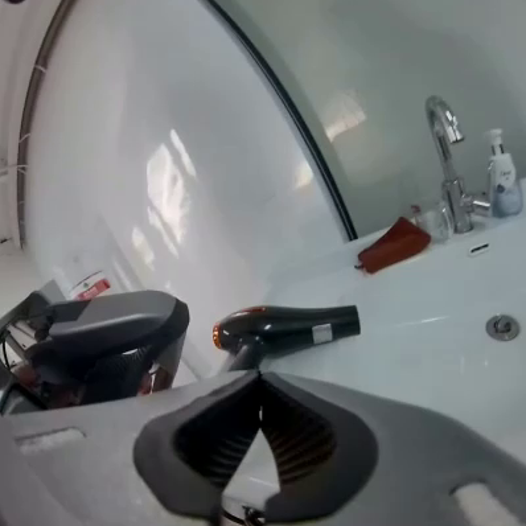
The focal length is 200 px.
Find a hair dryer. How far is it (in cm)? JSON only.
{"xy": [286, 329], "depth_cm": 30.0}
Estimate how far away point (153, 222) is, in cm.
77.8
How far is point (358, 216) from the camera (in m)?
0.61
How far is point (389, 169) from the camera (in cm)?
50.6
